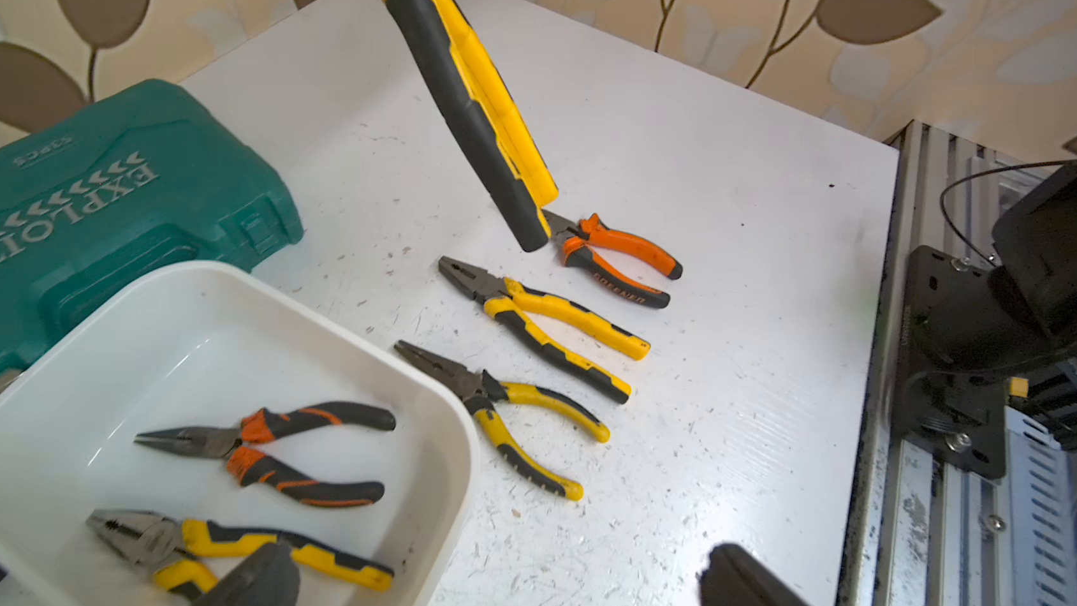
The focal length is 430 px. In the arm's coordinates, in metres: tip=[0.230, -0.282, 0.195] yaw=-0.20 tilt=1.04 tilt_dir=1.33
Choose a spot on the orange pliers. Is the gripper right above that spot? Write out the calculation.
Orange pliers: at (590, 233)
Where the gripper would land: (483, 596)
Error right in the picture ≈ 0.086 m
Error up in the picture ≈ 0.250 m
Picture right, in the arm's axes = (cos(yaw), sin(yaw)) = (cos(-0.20), sin(-0.20)) = (0.980, -0.199)
Picture up, in the arm's axes = (-sin(yaw), cos(yaw)) = (0.199, 0.980)
Move = error right × picture right + error up × picture up = 0.086 × (0.980, -0.199) + 0.250 × (0.199, 0.980) = (0.134, 0.228) m
Target = tip + move = (0.230, -0.282) + (0.134, 0.228) = (0.364, -0.054) m
Distance to move = √(0.134² + 0.228²) = 0.264 m
Lined up (within 0.02 m)? 0.264 ≥ 0.02, so no
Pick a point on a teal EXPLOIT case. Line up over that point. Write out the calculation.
Teal EXPLOIT case: at (131, 190)
Where the gripper would land: (483, 596)
Error right in the picture ≈ -0.261 m
Error up in the picture ≈ 0.234 m
Picture right, in the arm's axes = (cos(yaw), sin(yaw)) = (cos(-0.20), sin(-0.20)) = (0.980, -0.199)
Picture up, in the arm's axes = (-sin(yaw), cos(yaw)) = (0.199, 0.980)
Move = error right × picture right + error up × picture up = -0.261 × (0.980, -0.199) + 0.234 × (0.199, 0.980) = (-0.209, 0.281) m
Target = tip + move = (0.230, -0.282) + (-0.209, 0.281) = (0.021, -0.001) m
Distance to move = √((-0.209)² + 0.281²) = 0.350 m
Lined up before the move (within 0.02 m)? 0.350 ≥ 0.02, so no
